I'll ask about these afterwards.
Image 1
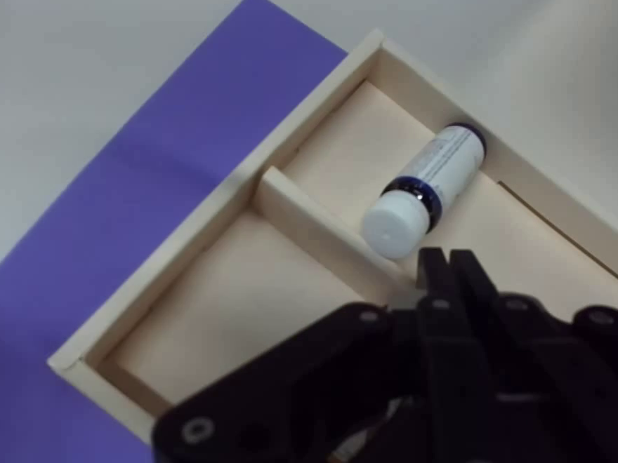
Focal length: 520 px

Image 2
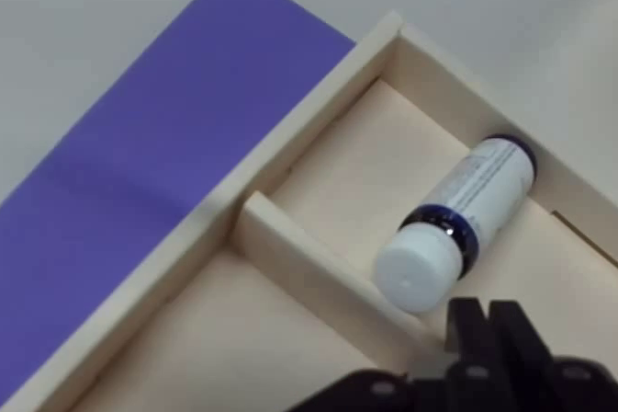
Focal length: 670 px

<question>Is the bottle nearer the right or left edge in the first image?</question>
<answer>right</answer>
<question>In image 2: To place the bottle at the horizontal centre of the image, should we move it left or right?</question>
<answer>left</answer>
